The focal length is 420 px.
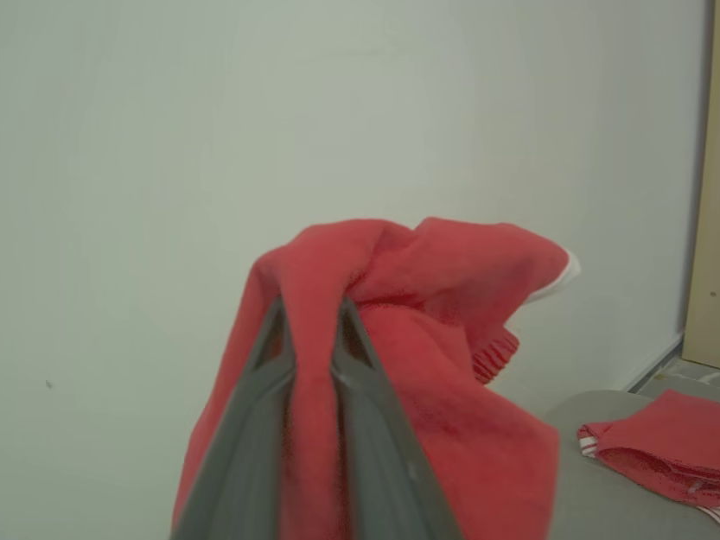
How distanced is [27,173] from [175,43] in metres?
0.183

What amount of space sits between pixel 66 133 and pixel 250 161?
17.5cm

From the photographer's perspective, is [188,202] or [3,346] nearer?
[3,346]

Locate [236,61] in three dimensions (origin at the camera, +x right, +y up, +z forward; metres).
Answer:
(-0.127, 0.215, 0.423)

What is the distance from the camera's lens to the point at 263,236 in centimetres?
46.1

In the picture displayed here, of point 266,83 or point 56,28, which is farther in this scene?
point 266,83

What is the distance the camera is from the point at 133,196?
0.365m

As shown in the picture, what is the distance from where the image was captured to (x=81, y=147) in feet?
1.088

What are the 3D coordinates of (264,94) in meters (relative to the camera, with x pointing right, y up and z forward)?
(-0.102, 0.189, 0.447)

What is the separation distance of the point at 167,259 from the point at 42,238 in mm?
110

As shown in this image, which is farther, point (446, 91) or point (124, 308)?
point (446, 91)

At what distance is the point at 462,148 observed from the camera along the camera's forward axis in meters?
0.645

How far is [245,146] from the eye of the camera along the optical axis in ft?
1.431

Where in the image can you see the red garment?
(432, 311)

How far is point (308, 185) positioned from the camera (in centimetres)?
49.4

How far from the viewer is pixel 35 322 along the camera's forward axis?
12.56 inches

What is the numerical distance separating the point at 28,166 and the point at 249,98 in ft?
0.728

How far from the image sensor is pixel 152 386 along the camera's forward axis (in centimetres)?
39.0
